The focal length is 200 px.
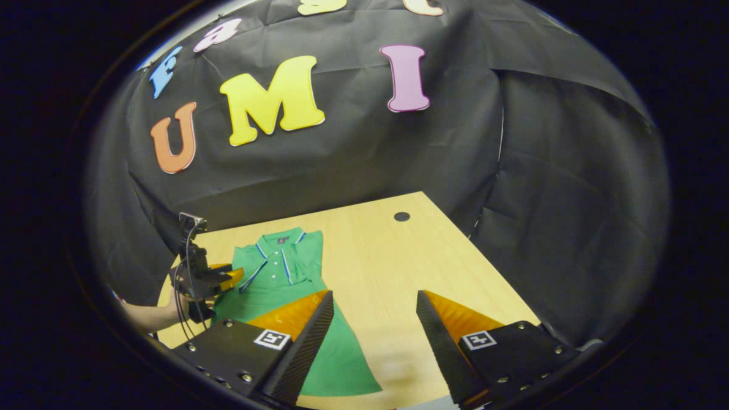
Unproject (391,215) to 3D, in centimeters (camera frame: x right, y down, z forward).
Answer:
(8.5, 3.9, 61.4)

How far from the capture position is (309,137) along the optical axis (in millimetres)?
552

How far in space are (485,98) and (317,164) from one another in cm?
65.7

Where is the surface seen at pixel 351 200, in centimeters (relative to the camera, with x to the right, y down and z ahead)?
(-4.9, -1.9, 71.0)

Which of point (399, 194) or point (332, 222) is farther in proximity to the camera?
point (399, 194)

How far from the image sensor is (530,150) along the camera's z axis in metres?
0.468

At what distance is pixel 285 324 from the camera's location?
0.086 metres

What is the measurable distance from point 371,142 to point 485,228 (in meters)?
0.690

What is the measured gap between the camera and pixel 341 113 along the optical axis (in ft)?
1.729

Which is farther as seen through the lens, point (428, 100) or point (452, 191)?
point (452, 191)

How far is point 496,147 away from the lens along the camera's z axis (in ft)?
1.977

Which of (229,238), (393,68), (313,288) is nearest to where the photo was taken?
(313,288)

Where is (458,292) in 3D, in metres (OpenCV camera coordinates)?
(0.185, 0.197, 0.318)

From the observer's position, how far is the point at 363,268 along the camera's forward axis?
42.8 centimetres

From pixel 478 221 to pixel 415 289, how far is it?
68.0 centimetres

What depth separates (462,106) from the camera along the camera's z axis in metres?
0.530

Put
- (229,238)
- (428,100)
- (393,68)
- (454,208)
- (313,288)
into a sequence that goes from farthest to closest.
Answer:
(454,208)
(229,238)
(428,100)
(393,68)
(313,288)

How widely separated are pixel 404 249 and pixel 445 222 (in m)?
0.165

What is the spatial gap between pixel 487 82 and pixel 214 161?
3.330 ft

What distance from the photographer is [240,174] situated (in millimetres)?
563

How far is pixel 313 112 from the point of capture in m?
0.512

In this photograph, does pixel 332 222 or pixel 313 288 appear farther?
pixel 332 222

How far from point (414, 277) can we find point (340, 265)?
0.178m
